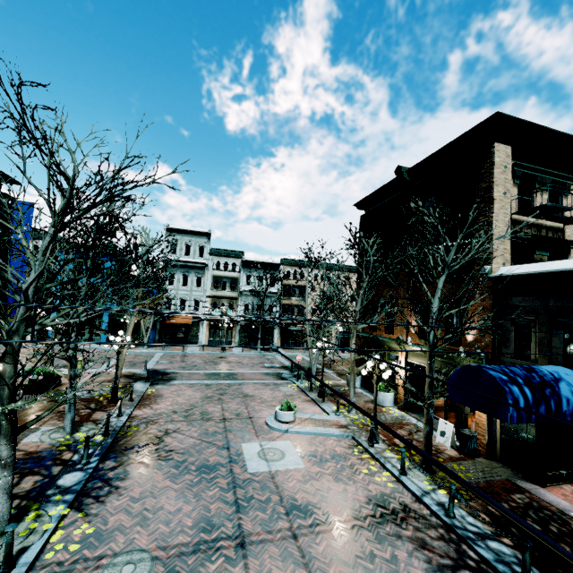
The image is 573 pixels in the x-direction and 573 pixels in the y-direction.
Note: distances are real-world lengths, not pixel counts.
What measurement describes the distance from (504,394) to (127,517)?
10338 mm

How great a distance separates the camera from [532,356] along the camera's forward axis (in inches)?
416

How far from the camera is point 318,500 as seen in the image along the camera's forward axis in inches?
337

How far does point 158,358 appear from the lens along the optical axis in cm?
2689

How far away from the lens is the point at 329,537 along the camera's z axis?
7219 millimetres

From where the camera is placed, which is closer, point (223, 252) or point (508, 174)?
point (508, 174)

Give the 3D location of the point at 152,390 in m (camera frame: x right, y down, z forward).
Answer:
(-8.20, 6.39, 17.56)

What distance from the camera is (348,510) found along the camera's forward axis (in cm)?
823

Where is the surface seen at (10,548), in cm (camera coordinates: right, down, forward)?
(-549, 520, 569)

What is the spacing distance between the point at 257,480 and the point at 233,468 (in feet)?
3.48

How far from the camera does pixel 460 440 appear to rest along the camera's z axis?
1189cm

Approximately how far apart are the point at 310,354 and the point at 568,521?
571 inches

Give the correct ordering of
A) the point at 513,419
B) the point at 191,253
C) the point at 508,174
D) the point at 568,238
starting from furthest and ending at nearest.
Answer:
1. the point at 191,253
2. the point at 568,238
3. the point at 508,174
4. the point at 513,419

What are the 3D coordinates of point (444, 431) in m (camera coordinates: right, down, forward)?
(6.86, 6.32, 12.45)

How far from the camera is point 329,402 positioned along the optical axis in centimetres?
1716

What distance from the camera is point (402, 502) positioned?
8.73 m

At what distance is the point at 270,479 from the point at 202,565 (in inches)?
137

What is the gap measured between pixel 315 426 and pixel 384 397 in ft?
17.7

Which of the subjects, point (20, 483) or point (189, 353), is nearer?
point (20, 483)

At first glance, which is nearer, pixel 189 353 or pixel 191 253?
pixel 189 353

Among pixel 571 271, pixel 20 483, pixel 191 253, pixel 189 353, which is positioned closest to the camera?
pixel 20 483

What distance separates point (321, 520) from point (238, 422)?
687 centimetres

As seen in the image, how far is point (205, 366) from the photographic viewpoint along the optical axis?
24906 mm
